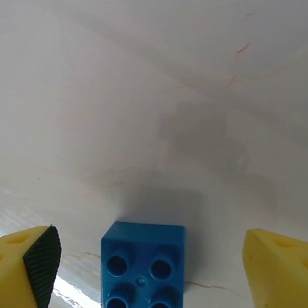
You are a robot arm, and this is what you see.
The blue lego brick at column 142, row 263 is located 0.012 m from the end effector's fingertips.
